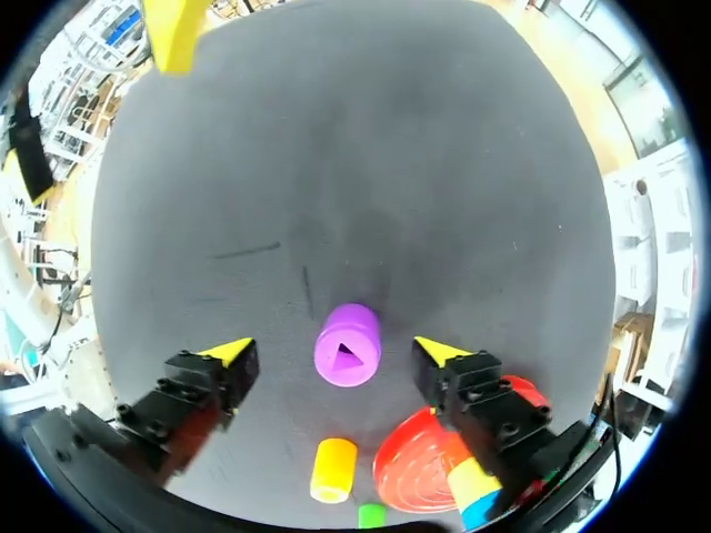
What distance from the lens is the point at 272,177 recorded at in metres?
0.158

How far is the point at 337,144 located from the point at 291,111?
0.170 ft

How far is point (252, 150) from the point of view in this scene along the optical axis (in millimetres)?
160

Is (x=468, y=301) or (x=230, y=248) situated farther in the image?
(x=230, y=248)

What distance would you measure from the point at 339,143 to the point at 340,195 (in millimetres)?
40

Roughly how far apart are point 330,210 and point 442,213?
74mm

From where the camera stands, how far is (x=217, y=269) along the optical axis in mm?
162

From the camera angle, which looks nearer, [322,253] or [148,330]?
[322,253]

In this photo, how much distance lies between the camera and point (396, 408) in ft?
0.472

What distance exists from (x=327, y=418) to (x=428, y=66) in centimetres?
30.3

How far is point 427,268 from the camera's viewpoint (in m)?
0.144

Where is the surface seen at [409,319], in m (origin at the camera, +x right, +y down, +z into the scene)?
(0.043, 0.039, 0.145)

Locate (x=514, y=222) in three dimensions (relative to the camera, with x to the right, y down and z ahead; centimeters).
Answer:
(12.6, -2.7, 13.6)

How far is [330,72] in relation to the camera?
15.3cm

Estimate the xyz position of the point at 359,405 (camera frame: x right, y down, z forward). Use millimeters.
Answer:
(13, 107, 147)

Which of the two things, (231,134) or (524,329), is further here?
(231,134)

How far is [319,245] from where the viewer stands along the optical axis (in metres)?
0.153

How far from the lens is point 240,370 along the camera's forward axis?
0.268ft

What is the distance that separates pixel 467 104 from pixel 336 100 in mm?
106

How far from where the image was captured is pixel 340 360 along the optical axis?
3.95 inches

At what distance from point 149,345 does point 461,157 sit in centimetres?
33.4
